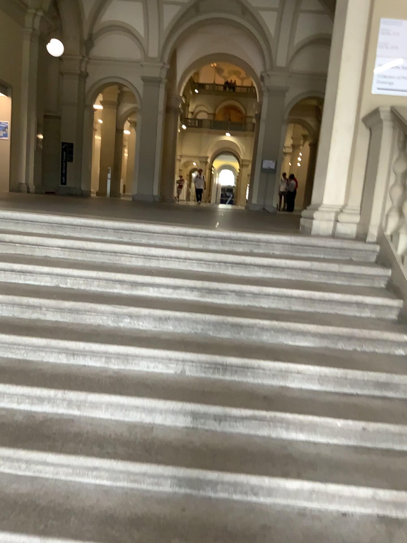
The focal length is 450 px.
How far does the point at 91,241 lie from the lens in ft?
11.2

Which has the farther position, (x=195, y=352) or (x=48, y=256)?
(x=48, y=256)

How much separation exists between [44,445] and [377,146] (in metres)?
3.10

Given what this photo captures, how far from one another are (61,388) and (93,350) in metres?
0.31

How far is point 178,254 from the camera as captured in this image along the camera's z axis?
11.0 feet

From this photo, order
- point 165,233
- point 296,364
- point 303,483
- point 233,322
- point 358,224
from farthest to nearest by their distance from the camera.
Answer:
point 358,224 → point 165,233 → point 233,322 → point 296,364 → point 303,483

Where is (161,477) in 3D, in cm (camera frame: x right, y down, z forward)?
(-18, 90, 192)

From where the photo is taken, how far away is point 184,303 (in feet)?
9.62

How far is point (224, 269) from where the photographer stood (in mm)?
3242

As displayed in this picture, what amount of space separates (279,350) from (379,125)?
2.02 m

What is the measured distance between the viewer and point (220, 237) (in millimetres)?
3533

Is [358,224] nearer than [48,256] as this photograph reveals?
No

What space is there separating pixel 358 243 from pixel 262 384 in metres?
1.80

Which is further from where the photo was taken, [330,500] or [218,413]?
[218,413]

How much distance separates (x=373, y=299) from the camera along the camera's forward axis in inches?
119

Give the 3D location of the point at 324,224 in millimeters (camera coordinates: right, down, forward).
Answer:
(1082, -362, 4031)

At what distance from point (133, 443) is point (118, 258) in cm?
152

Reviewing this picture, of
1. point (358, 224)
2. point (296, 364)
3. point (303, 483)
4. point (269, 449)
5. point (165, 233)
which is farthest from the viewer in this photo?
point (358, 224)

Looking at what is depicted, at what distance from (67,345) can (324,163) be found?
2860 millimetres

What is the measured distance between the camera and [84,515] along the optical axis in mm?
1762

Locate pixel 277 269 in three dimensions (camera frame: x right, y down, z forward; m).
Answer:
(0.54, 0.03, 3.27)

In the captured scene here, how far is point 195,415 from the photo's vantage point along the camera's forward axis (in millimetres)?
2219

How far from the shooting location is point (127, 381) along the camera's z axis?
2.34 metres
